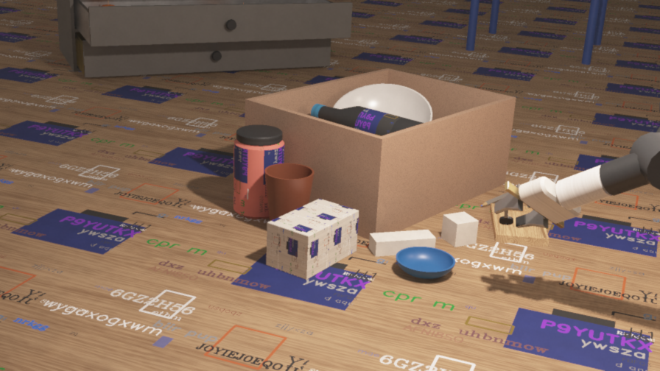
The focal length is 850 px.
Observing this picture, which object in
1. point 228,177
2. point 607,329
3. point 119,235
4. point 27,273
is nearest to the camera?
point 607,329

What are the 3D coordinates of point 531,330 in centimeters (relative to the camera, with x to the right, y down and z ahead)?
(26.1, 18.8, 110.4)

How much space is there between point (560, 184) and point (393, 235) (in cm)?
30.5

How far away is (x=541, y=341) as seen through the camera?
1077 millimetres

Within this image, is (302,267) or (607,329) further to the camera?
(302,267)

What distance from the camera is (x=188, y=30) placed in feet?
7.060

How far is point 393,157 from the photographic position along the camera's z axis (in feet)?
4.334

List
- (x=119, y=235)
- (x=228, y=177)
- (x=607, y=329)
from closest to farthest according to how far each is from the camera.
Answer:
(x=607, y=329) < (x=119, y=235) < (x=228, y=177)

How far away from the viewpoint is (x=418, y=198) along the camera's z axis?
1408 mm

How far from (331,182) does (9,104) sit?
98.4 cm

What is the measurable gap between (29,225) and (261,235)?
1.194 feet

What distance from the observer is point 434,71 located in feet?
8.329

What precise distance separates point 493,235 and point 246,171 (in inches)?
16.39

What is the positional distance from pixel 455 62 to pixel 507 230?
1.354 meters

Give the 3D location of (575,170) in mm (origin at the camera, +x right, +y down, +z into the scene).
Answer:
(498, -31, 1725)

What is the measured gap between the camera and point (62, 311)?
1092 mm

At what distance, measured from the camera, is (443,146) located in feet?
4.668

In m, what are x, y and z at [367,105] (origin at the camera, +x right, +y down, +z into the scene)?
(0.072, -0.151, 1.612)

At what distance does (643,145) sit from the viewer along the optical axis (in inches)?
40.03

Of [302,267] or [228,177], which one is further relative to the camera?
[228,177]

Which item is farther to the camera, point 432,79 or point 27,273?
point 432,79

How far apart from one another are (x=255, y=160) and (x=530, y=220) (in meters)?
0.452

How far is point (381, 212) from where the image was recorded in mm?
1335
